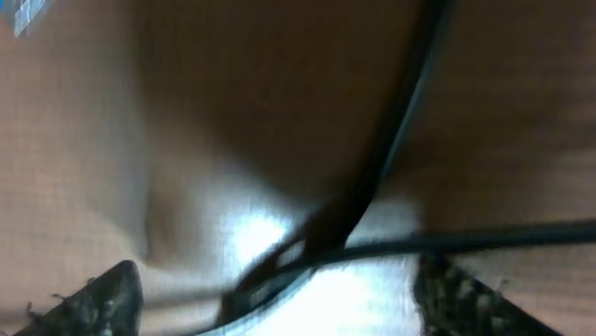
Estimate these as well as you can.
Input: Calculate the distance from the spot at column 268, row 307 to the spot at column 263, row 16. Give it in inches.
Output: 3.0
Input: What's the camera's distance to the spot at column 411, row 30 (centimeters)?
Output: 7.8
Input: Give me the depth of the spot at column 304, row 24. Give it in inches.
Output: 3.1
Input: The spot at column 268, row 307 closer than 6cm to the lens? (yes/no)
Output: No
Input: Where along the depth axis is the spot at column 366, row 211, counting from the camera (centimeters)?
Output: 9.5
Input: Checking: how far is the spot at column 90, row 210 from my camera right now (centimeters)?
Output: 10.1
